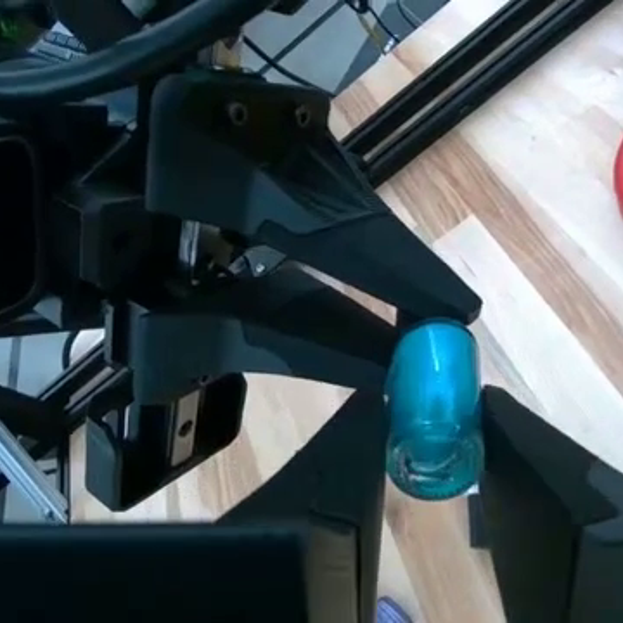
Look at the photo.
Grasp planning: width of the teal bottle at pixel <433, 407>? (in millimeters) Just about 15mm.
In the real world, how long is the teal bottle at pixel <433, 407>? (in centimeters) 3.3cm end to end.
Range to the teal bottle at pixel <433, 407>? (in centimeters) Roughly 9.4cm.
